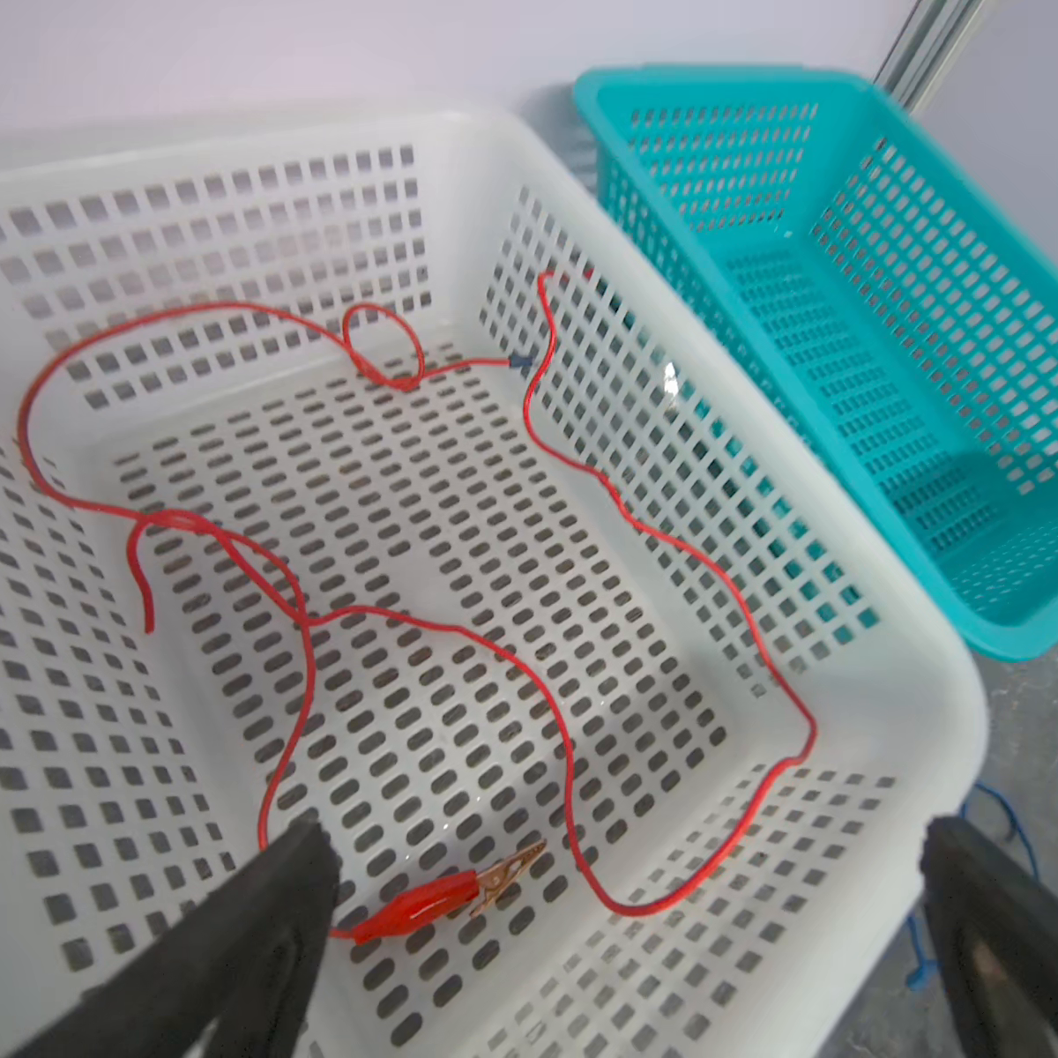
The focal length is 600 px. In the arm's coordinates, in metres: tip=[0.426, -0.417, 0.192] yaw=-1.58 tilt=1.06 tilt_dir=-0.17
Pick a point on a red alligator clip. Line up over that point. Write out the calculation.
Red alligator clip: at (431, 901)
Where the gripper would land: (495, 905)
Error right in the image ≈ -0.023 m
Error up in the image ≈ 0.001 m
Image right, in the arm's axes = (cos(yaw), sin(yaw)) = (cos(-1.58), sin(-1.58)) = (-0.009, -1.000)
Image up, in the arm's axes = (-sin(yaw), cos(yaw)) = (1.000, -0.009)
Move = error right × image right + error up × image up = -0.023 × (-0.009, -1.000) + 0.001 × (1.000, -0.009) = (0.001, 0.023) m
New position = tip + move = (0.426, -0.417) + (0.001, 0.023) = (0.427, -0.394) m
Length of the move = √(0.001² + 0.023²) = 0.023 m
Lined up before moving (within 0.02 m)? 0.023 ≥ 0.02, so no
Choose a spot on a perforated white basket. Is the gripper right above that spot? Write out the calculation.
Perforated white basket: at (67, 747)
Where the gripper would land: (495, 905)
Error right in the image ≈ -0.125 m
Error up in the image ≈ 0.032 m
Image right, in the arm's axes = (cos(yaw), sin(yaw)) = (cos(-1.58), sin(-1.58)) = (-0.009, -1.000)
Image up, in the arm's axes = (-sin(yaw), cos(yaw)) = (1.000, -0.009)
Move = error right × image right + error up × image up = -0.125 × (-0.009, -1.000) + 0.032 × (1.000, -0.009) = (0.033, 0.125) m
New position = tip + move = (0.426, -0.417) + (0.033, 0.125) = (0.459, -0.292) m
Length of the move = √(0.033² + 0.125²) = 0.129 m
Lined up (within 0.02 m)? 0.129 ≥ 0.02, so no
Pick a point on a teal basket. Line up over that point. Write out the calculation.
Teal basket: at (1019, 453)
Where the gripper would land: (495, 905)
Error right in the image ≈ 0.325 m
Error up in the image ≈ 0.243 m
Image right, in the arm's axes = (cos(yaw), sin(yaw)) = (cos(-1.58), sin(-1.58)) = (-0.009, -1.000)
Image up, in the arm's axes = (-sin(yaw), cos(yaw)) = (1.000, -0.009)
Move = error right × image right + error up × image up = 0.325 × (-0.009, -1.000) + 0.243 × (1.000, -0.009) = (0.240, -0.327) m
New position = tip + move = (0.426, -0.417) + (0.240, -0.327) = (0.666, -0.744) m
Length of the move = √(0.240² + (-0.327)²) = 0.406 m
Lined up before moving (within 0.02 m)? 0.406 ≥ 0.02, so no
